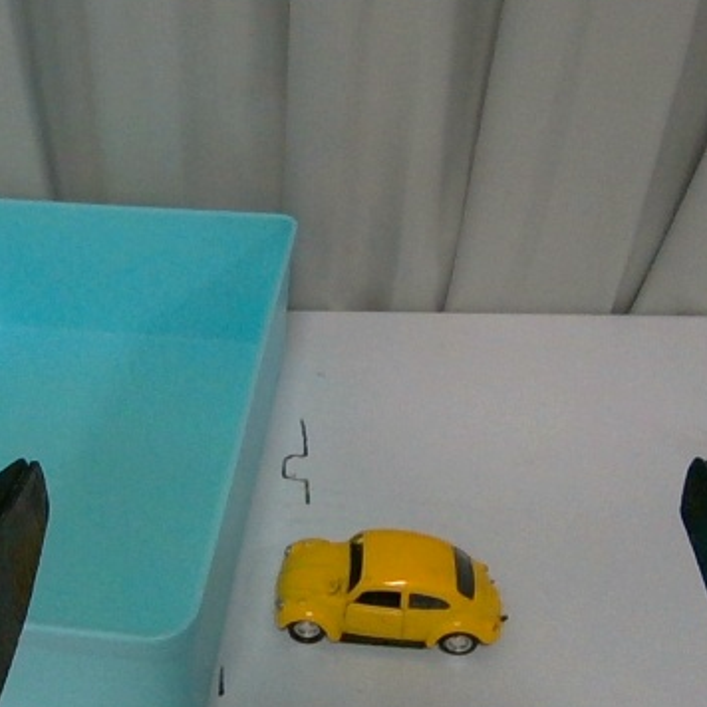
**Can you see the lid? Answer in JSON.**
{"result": false}

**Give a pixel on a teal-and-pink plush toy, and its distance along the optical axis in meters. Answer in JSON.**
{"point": null, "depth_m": null}

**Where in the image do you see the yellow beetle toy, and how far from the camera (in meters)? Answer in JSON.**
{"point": [392, 592], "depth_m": 0.35}

